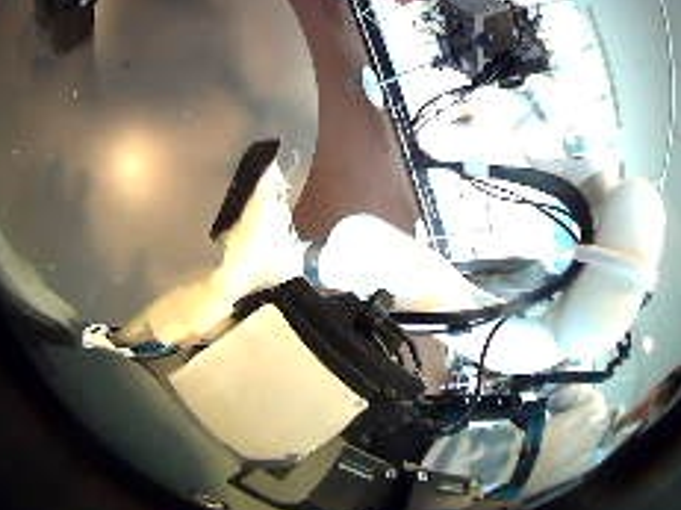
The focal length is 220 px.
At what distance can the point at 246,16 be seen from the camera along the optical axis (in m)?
0.281

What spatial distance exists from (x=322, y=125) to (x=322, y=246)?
1.586 m

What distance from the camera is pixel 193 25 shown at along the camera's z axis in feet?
0.712

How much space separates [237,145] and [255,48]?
23.6 cm

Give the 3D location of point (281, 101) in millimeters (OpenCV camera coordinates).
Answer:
(-147, -326, 416)

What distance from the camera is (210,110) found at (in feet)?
1.011

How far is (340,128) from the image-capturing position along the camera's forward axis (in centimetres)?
182.8

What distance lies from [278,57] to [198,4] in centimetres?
23.0

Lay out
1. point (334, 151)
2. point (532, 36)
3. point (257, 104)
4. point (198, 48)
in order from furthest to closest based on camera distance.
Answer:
1. point (334, 151)
2. point (257, 104)
3. point (198, 48)
4. point (532, 36)

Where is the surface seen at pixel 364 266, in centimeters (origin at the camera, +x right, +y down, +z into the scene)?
(3.8, 2.0, 38.9)

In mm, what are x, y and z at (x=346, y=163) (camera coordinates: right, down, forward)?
(44, -803, 1918)

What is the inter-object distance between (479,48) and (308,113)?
477 mm

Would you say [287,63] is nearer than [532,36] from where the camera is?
No

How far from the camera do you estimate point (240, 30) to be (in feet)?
0.943

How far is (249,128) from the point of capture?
37.4 cm

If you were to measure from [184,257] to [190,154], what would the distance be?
0.530 ft

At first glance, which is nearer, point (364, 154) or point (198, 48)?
point (198, 48)

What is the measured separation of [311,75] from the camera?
46.9 centimetres

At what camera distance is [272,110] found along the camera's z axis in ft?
1.328

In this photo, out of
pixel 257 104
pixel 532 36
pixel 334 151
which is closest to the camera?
pixel 532 36

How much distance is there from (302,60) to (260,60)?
0.149 meters

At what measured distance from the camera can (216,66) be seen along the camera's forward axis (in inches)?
11.22

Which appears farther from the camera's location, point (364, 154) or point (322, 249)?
point (364, 154)
